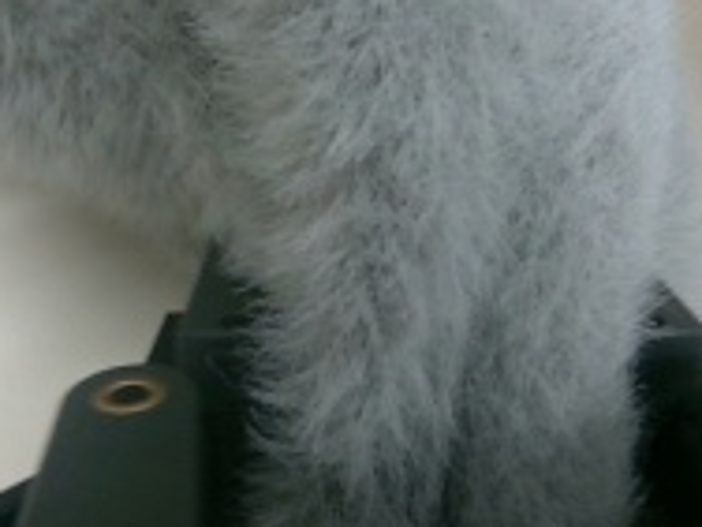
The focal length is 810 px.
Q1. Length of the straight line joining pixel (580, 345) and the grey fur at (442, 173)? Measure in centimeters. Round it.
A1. Around 2 cm.

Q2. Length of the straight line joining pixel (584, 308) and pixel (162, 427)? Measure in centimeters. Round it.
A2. Around 4 cm.

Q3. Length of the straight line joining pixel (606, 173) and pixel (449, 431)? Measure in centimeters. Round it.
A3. Around 3 cm.

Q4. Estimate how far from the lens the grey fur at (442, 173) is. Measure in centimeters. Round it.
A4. I'd estimate 8 cm.

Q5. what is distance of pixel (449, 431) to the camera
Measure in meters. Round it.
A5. 0.08 m.

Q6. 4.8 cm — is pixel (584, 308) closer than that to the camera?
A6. nope

